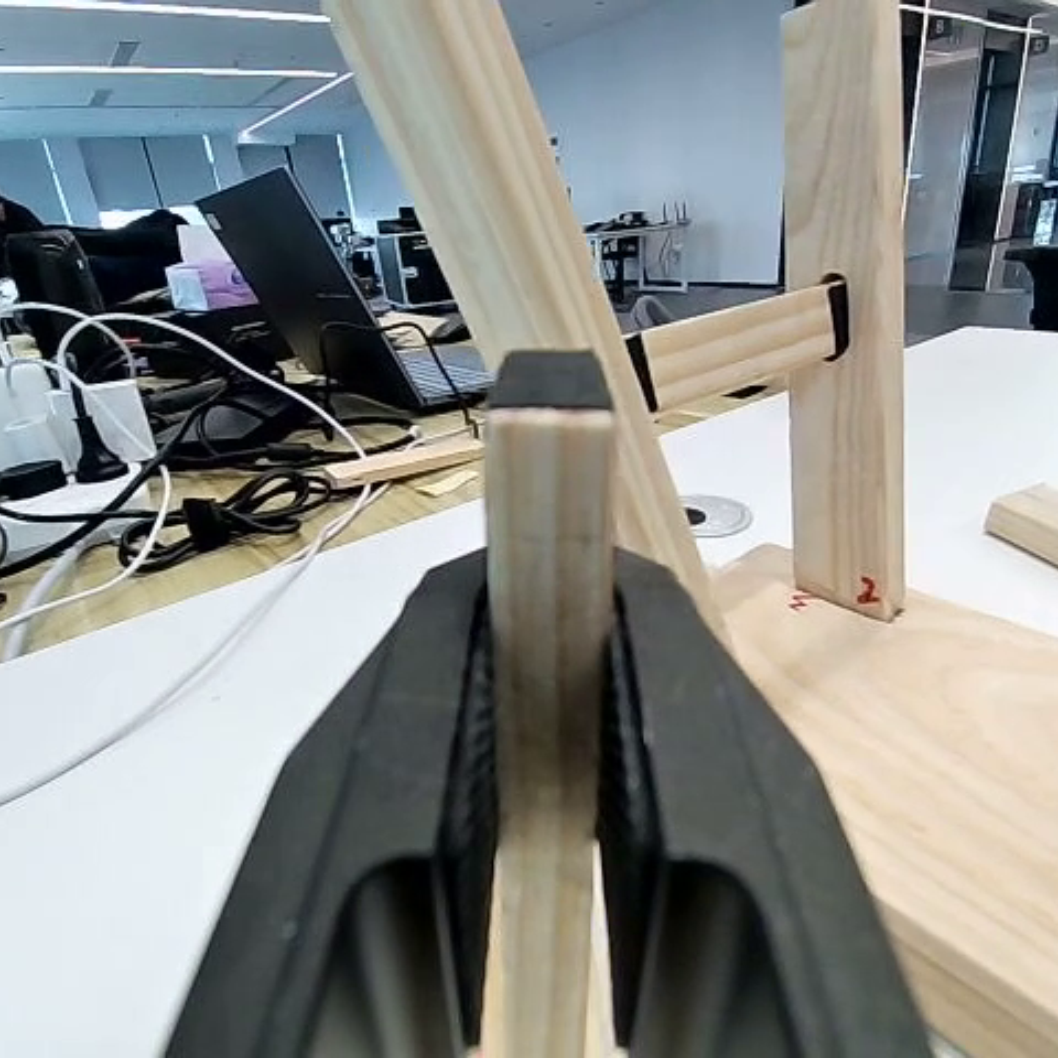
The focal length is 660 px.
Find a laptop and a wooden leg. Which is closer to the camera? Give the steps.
Laptop: at (263, 221), depth ≈ 67.5 cm
Wooden leg: at (446, 89), depth ≈ 13.0 cm
Comparison: 13.0 < 67.5
Closer: wooden leg
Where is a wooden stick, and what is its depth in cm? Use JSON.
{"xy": [836, 42], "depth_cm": 19.9}
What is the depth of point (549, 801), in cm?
8.2
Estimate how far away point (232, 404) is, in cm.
64.0
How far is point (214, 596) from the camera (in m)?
0.38
